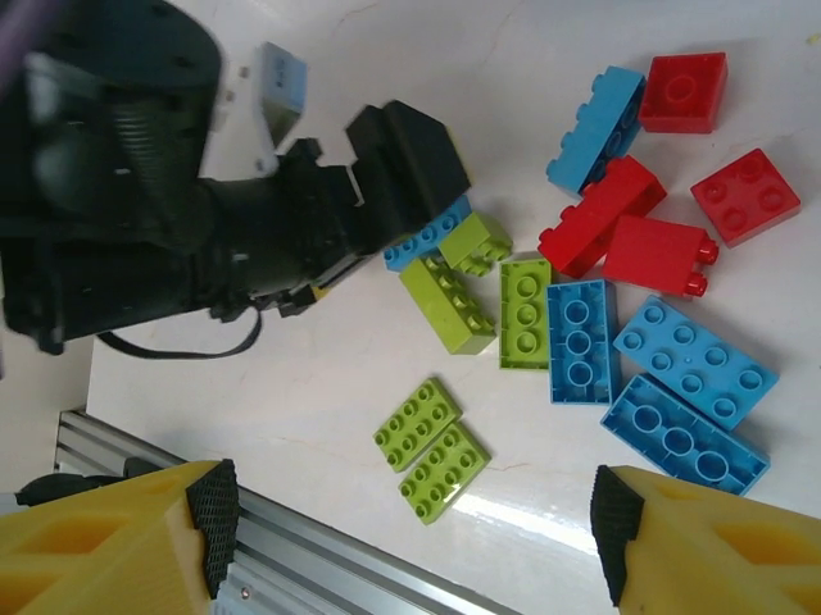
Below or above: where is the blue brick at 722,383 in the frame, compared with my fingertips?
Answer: The blue brick at 722,383 appears above the fingertips in the frame.
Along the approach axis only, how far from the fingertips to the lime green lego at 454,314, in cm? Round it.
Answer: About 19cm.
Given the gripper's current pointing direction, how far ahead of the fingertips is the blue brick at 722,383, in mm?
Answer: 117mm from the fingertips.
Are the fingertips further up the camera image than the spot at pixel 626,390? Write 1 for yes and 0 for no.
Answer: 0.
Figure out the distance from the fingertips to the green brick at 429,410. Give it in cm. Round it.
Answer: Estimated at 24cm.
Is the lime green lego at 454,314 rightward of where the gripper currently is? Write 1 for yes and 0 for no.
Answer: 1
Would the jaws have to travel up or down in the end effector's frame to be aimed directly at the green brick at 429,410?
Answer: In gripper coordinates, pointing straight at the green brick at 429,410 requires the gripper to move down.
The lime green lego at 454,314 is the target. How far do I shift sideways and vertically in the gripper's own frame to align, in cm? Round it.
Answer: Move the gripper 2cm to the right and 6cm down.
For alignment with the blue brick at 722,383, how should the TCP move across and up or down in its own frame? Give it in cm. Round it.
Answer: The in-plane displacement from the gripper axis to the blue brick at 722,383 amounts to 14cm to the right and 6cm down.
